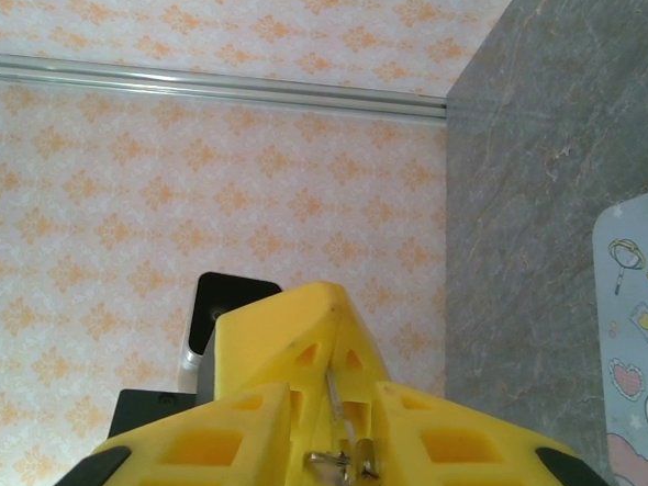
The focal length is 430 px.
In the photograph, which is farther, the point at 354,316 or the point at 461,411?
the point at 354,316

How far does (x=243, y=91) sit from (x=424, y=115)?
0.312 metres

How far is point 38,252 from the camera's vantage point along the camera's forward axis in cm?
68.1

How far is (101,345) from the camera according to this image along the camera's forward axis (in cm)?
66.6

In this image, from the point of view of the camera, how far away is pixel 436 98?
732mm

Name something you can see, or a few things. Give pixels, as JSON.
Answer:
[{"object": "small metal ring", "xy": [343, 465]}]

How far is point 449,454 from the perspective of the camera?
7.2 centimetres

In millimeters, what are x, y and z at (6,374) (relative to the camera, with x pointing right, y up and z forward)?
(-481, -199, 653)

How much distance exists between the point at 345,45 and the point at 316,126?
0.522ft

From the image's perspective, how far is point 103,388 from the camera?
0.656 m

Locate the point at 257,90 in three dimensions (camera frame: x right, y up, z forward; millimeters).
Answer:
(-112, 257, 721)

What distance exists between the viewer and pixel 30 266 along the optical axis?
2.223 ft

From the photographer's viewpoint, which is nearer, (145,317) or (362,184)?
(145,317)

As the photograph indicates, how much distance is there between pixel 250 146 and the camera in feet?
2.394

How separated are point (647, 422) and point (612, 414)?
0.78 inches

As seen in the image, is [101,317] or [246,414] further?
[101,317]

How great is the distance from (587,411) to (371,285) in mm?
414

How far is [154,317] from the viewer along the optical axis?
677 mm
